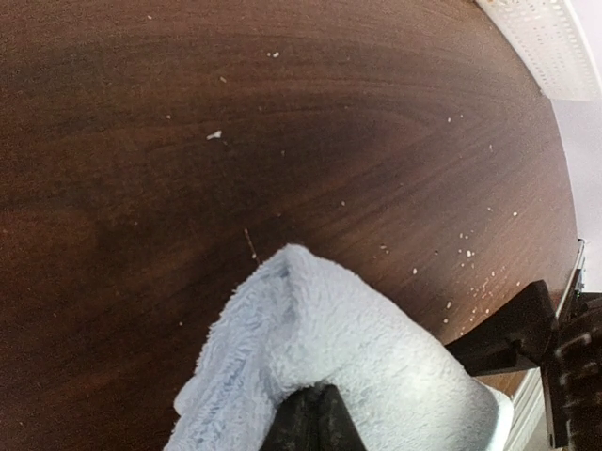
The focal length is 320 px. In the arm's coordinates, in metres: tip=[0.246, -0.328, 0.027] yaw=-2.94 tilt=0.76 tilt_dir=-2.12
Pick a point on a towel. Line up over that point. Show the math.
Towel: pixel (304, 324)
Where the gripper would land: (278, 377)
Error right in the image ≈ -0.009 m, ignoring height (the point only appears right of the landing spot because of the viewpoint)
Error up in the image ≈ 0.027 m
Image right, in the arm's axes = (cos(yaw), sin(yaw)) = (cos(-2.94), sin(-2.94)) = (-0.980, -0.200)
Image up, in the arm's axes = (-sin(yaw), cos(yaw)) = (0.200, -0.980)
Move = error right · image right + error up · image up = -0.009 · (-0.980, -0.200) + 0.027 · (0.200, -0.980) = (0.014, -0.025) m
Goal = tip + move = (0.246, -0.328) + (0.014, -0.025) = (0.260, -0.353) m
Distance to move = √(0.014² + (-0.025)²) = 0.029 m
Lined up already (within 0.02 m)? 0.029 ≥ 0.02, so no
